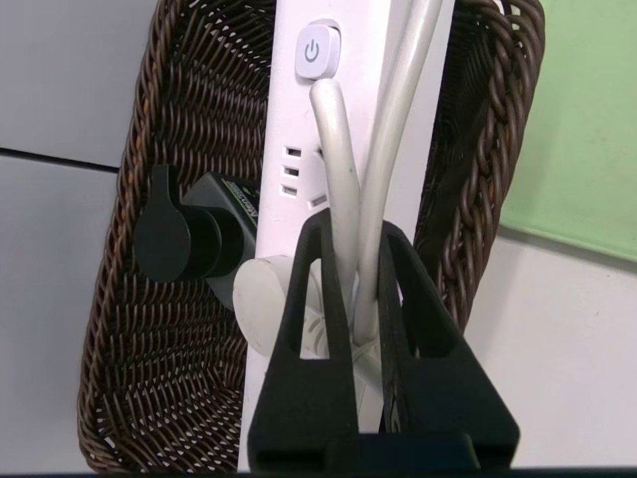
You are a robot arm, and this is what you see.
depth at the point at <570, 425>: 0.235 m
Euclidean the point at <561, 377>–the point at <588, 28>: 0.193 m
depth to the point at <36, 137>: 0.204 m
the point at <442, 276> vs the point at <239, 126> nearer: the point at <442, 276>
